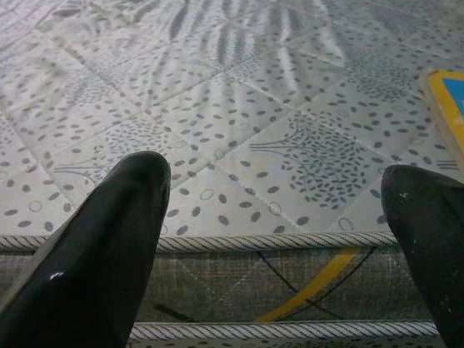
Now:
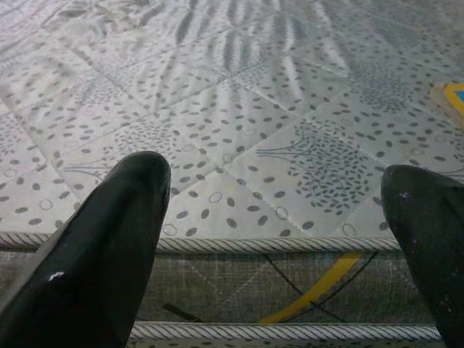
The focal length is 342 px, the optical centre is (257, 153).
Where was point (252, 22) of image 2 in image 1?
[247, 15]
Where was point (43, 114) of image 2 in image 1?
[35, 115]
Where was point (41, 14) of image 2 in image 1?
[35, 15]
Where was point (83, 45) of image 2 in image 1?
[76, 44]
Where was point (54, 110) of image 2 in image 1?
[46, 110]
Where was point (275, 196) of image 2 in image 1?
[268, 191]
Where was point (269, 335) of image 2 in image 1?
[264, 334]
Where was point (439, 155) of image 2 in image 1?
[439, 143]
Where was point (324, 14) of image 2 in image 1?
[321, 3]
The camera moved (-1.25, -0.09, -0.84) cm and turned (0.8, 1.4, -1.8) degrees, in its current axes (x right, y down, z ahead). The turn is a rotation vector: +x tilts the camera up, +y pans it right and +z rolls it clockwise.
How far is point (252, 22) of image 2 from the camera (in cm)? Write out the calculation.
Match in image 1: (247, 15)
Lens distortion: small
With the camera's turn undone = (247, 15) rotated by (-0.8, -1.4, 1.8) degrees = (243, 20)
Shift in x = 243 - 252 = -9 px, too small to triangulate
Depth by eye: about 50.5 cm
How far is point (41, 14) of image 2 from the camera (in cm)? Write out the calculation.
Match in image 1: (35, 15)
Lens distortion: small
With the camera's turn undone = (35, 15) rotated by (-0.8, -1.4, 1.8) degrees = (29, 11)
Shift in x = 29 - 41 = -12 px
Pixels from centre = 29 - 257 = -228 px
Depth = (focal length * move right - pixels from centre * move ahead) / shift = (342 * (-1.25) - (-228) * (-0.84)) / (-12) = (-427.5 - 191.52) / (-12) = -619.02 / (-12) = 51.6 cm
